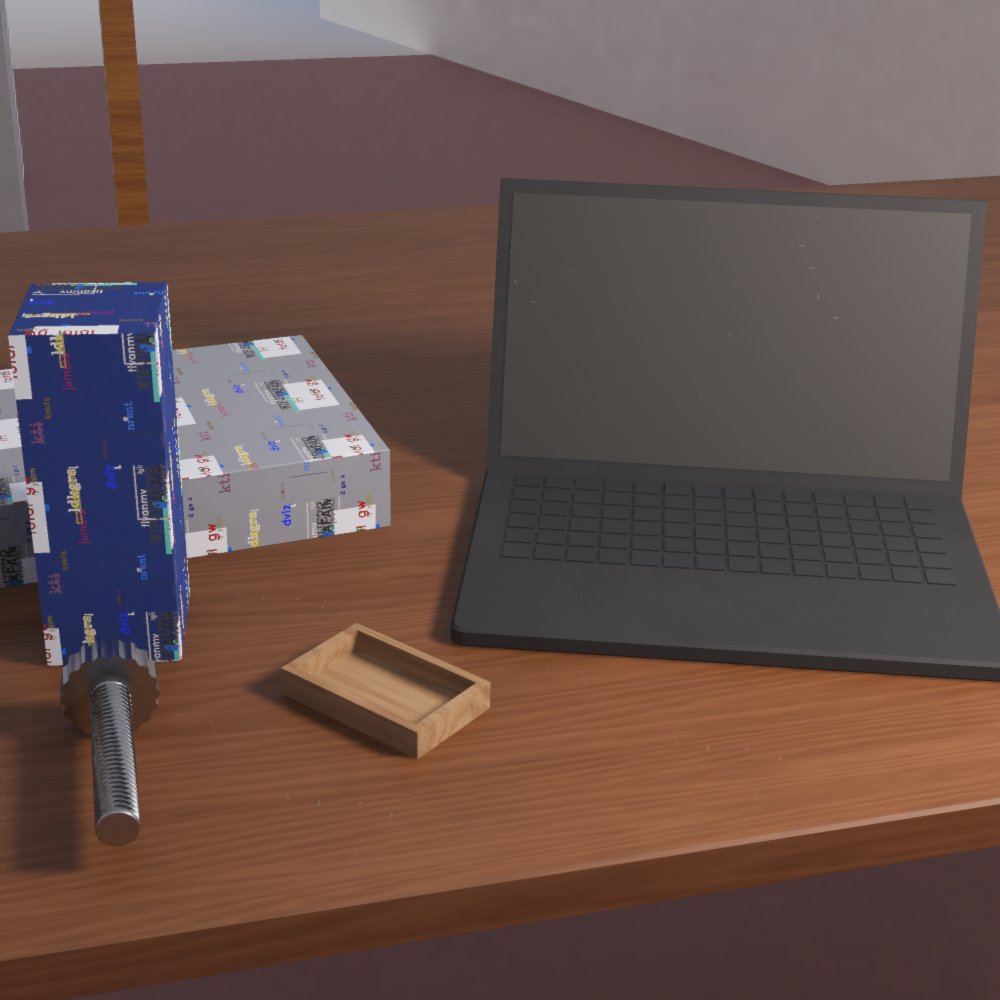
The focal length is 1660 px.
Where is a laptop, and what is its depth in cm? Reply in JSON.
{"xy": [732, 431], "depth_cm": 107.0}
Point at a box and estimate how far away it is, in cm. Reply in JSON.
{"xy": [102, 465], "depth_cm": 83.6}
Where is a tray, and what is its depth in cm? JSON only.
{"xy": [386, 689], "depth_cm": 86.7}
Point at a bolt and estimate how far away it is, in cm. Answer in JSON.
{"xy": [109, 712], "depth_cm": 79.0}
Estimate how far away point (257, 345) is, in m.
1.158
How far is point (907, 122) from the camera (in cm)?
393.3
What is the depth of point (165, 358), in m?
0.852
